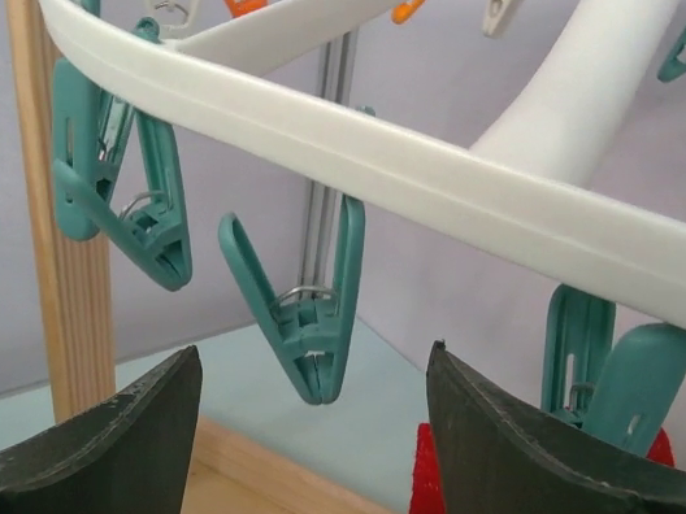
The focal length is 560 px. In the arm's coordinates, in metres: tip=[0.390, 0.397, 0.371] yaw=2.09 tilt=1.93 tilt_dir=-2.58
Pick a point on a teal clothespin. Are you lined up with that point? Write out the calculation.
Teal clothespin: at (647, 364)
Going straight down, the gripper lands at: (311, 362)
Gap right in the image ≈ 0.057 m
Gap up in the image ≈ -0.039 m
Image right, in the arm's axes = (cos(yaw), sin(yaw)) = (cos(2.09), sin(2.09)) = (-0.496, 0.868)
Image up, in the arm's axes = (-sin(yaw), cos(yaw)) = (-0.868, -0.496)
Move = gap right * image right + gap up * image up = 0.057 * (-0.496, 0.868) + (-0.039) * (-0.868, -0.496) = (0.006, 0.069) m
New position = tip + move = (0.390, 0.397) + (0.006, 0.069) = (0.396, 0.466) m
Distance to move = sqrt(0.006^2 + 0.069^2) = 0.069 m
Lined up (within 0.02 m)? 0.069 >= 0.02, so no
